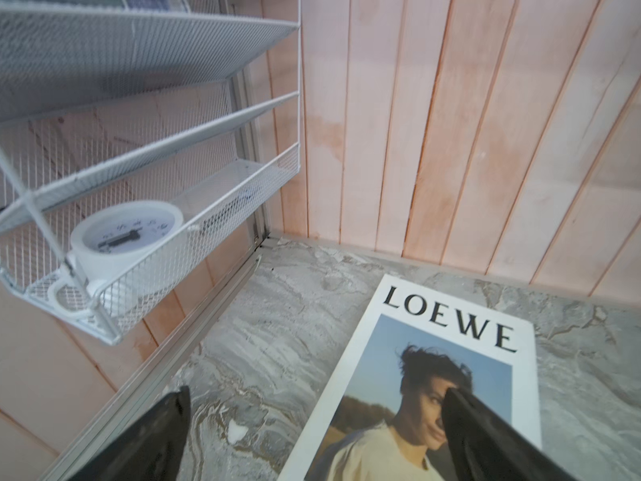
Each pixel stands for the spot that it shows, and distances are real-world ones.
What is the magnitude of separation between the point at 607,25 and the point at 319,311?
1.402 feet

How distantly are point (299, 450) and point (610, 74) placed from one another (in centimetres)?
47.0

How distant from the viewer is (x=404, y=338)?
0.289 meters

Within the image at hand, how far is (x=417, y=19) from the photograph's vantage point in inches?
12.94

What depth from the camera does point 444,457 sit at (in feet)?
0.267

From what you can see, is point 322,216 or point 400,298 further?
point 322,216

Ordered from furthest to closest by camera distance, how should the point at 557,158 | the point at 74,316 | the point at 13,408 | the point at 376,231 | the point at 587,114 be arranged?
the point at 376,231
the point at 557,158
the point at 587,114
the point at 13,408
the point at 74,316

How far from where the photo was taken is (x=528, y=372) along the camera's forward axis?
254 millimetres

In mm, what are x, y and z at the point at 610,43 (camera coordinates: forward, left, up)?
(289, -301, 191)

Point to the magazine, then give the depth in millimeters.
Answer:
[450,329], 295 millimeters

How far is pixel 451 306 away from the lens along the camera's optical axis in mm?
319

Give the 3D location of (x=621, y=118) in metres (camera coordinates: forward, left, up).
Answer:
(0.311, -0.338, 0.128)

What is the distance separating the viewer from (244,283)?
0.419 m

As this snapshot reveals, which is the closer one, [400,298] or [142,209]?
[142,209]

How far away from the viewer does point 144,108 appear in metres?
0.294

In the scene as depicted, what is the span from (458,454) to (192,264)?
0.239 metres

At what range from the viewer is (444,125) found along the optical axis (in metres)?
0.374

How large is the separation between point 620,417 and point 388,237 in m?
0.323
